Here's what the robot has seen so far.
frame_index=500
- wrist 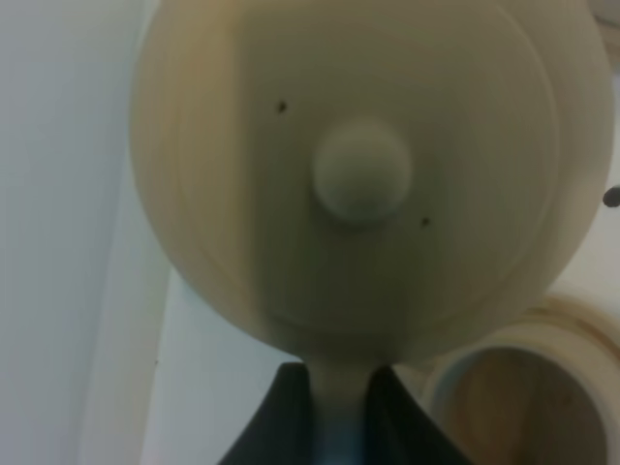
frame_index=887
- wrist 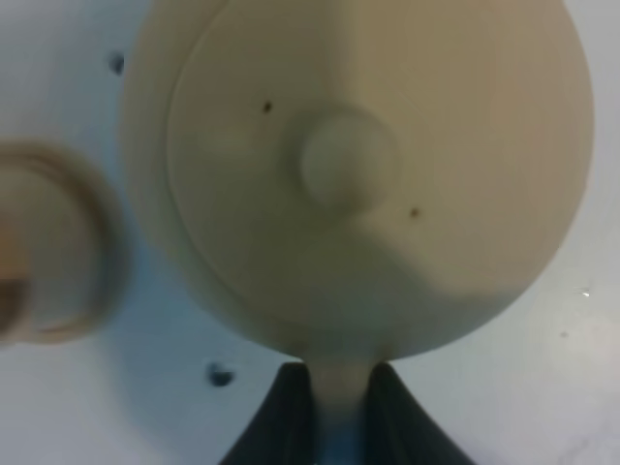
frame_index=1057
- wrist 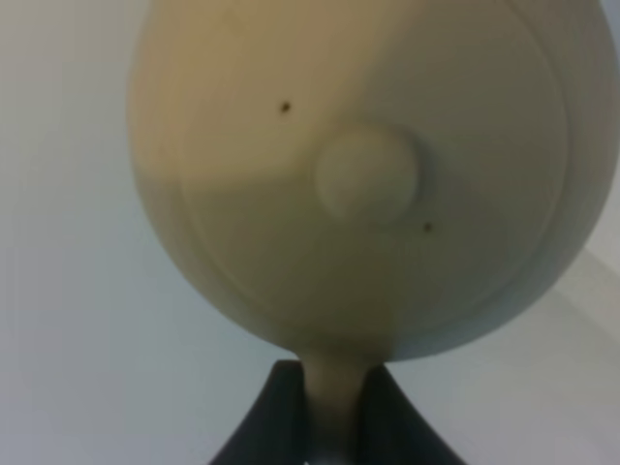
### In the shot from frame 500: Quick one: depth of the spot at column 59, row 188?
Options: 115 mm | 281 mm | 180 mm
281 mm

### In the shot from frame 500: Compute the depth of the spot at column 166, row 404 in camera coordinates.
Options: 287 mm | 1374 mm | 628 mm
287 mm

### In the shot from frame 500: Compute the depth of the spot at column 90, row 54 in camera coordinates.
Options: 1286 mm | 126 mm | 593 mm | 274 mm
274 mm

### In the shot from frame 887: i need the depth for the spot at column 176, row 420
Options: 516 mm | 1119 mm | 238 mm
238 mm

